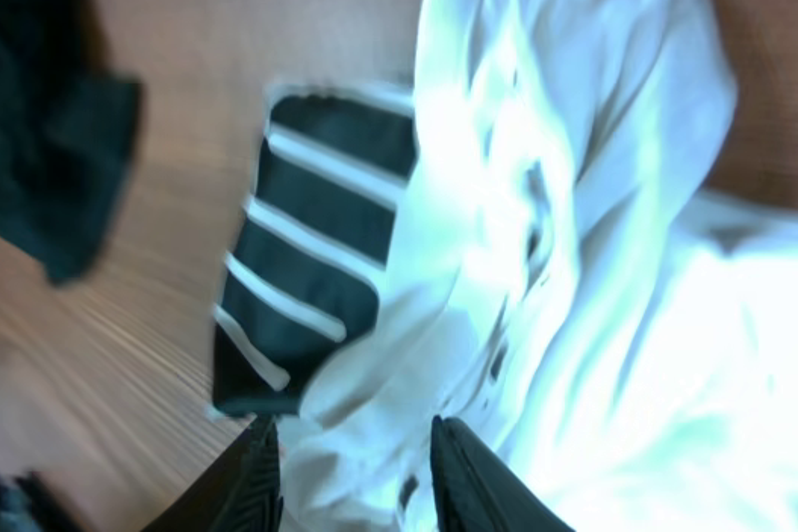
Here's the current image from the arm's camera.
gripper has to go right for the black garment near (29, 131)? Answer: no
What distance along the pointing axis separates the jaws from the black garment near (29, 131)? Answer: 279 mm
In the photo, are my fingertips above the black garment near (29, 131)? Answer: no
